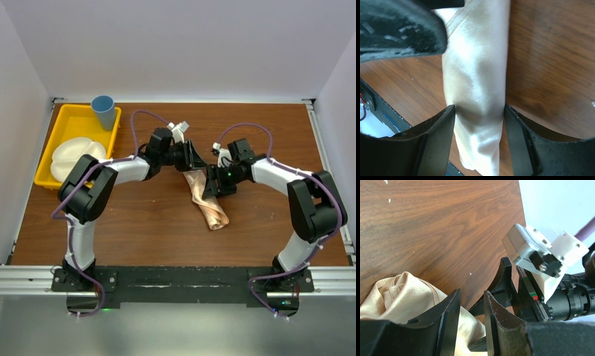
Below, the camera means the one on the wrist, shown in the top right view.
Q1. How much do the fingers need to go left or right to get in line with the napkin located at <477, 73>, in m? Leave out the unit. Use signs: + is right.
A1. -0.001

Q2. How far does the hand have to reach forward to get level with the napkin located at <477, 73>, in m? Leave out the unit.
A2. 0.007

